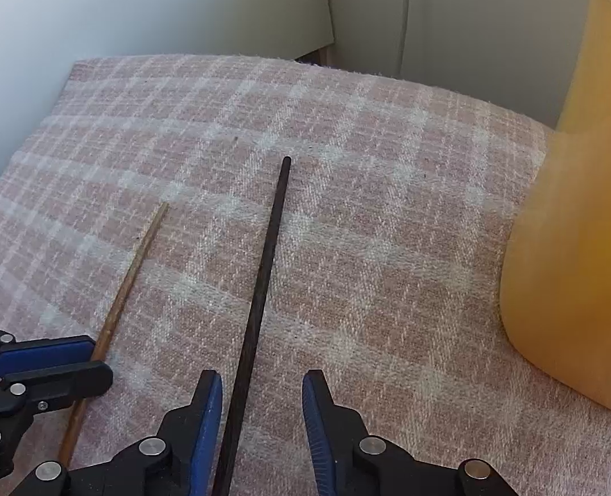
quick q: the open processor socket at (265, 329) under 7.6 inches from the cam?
Not in the image.
